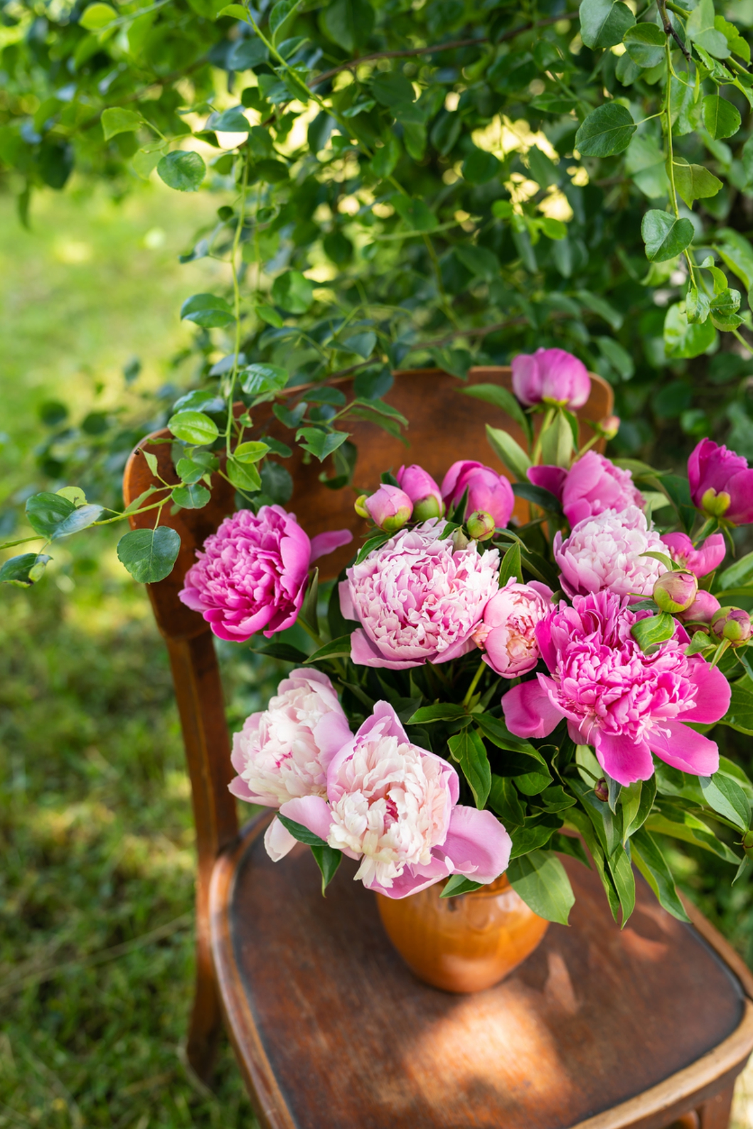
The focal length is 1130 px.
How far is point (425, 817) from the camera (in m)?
0.675
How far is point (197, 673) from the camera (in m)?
1.006
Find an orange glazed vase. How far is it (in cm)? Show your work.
Pixel: (462, 935)
Edges: (387, 932), (543, 935)
Size in pixels = √((543 − 387)² + (935 − 932)²) = 156 px
Real size ≈ 12.4 cm
Depth = focal length × real size / size in pixels = 1130 × 12.4 / 156 = 89.8 cm
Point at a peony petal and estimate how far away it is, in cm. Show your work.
Pixel: (477, 845)
Edges: (454, 807), (497, 877)
Size in pixels = √((497 − 454)² + (877 − 807)²) = 82 px
Real size ≈ 5.1 cm
Depth = focal length × real size / size in pixels = 1130 × 5.1 / 82 = 70.3 cm
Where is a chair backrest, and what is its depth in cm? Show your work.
Pixel: (314, 511)
Edges: (179, 706), (490, 367)
Size in pixels = √((490 − 179)² + (706 − 367)²) = 460 px
Real size ≈ 41.8 cm
Depth = focal length × real size / size in pixels = 1130 × 41.8 / 460 = 102.7 cm
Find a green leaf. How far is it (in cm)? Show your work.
Pixel: (656, 873)
Edges: (635, 832), (682, 920)
Size in pixels = √((682 − 635)² + (920 − 832)²) = 100 px
Real size ≈ 6.9 cm
Depth = focal length × real size / size in pixels = 1130 × 6.9 / 100 = 78.0 cm
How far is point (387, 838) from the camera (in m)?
0.664
